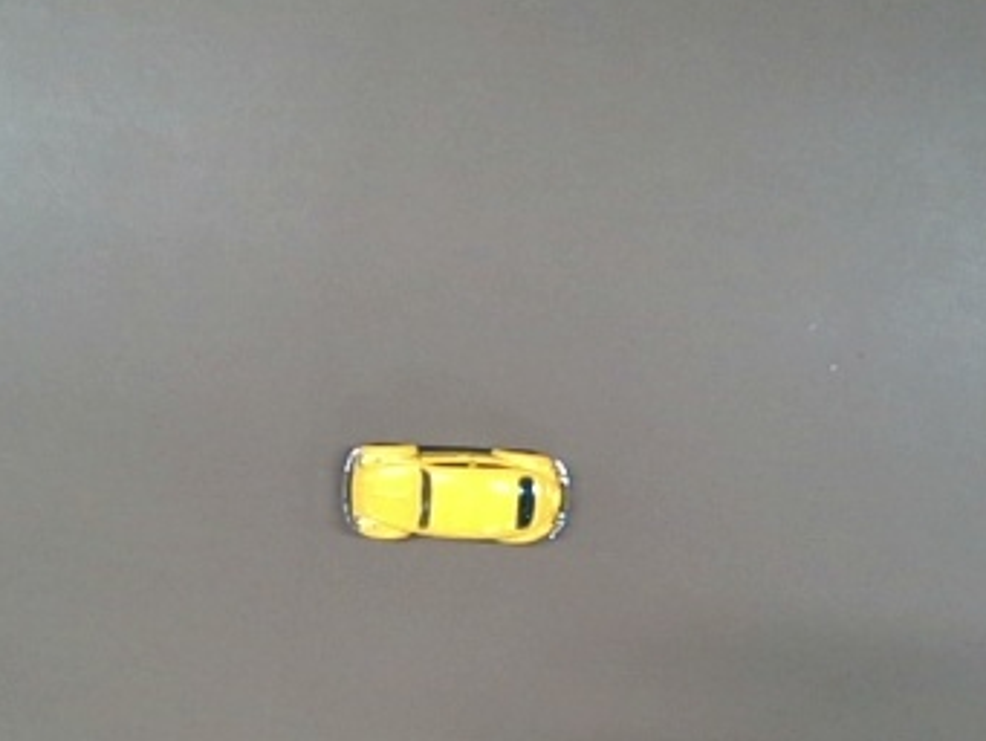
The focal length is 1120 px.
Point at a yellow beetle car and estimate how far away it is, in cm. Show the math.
Position in the image: (400, 490)
Opposite edges: (344, 491), (567, 496)
Apparent span = √((567 − 344)² + (496 − 491)²) = 223 px
True span ≈ 11.1 cm
Depth = focal length × true span ÷ apparent span = 1120 × 11.1 ÷ 223 = 55.7 cm
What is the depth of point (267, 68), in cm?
55.7
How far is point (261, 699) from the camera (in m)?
0.597
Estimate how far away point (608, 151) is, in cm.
56.1
